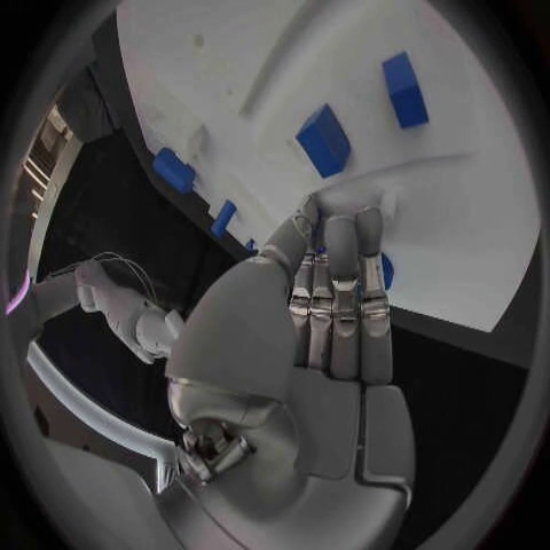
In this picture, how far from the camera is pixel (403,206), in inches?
Roughly 2.8 in.
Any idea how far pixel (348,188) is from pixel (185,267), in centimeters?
roughly 120.7 cm
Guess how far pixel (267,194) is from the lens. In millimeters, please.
Approximately 148 mm.
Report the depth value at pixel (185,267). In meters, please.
Depth: 1.048 m.
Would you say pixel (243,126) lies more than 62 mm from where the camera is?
Yes
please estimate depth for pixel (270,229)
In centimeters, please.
Estimated at 18.6 cm.
